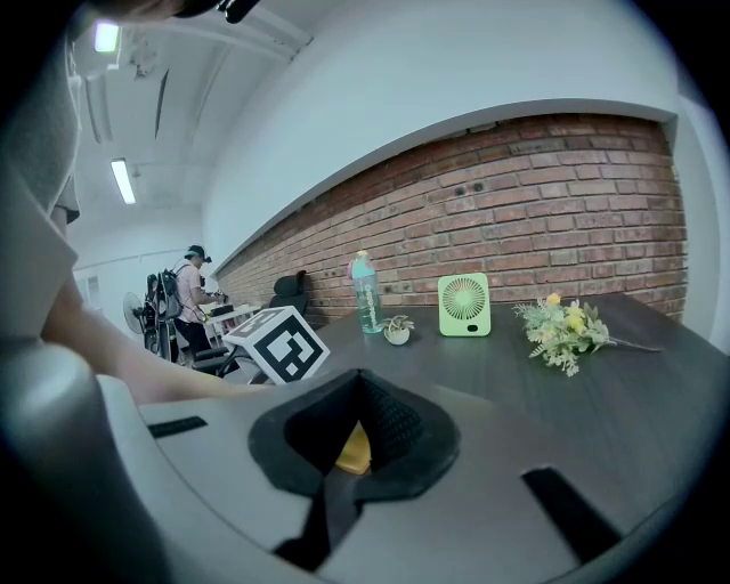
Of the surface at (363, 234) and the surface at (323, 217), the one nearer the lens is the surface at (363, 234).
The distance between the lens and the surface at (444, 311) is 45 cm.
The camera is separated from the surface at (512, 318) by 41 cm.
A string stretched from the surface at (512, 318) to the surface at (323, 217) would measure 102 cm.
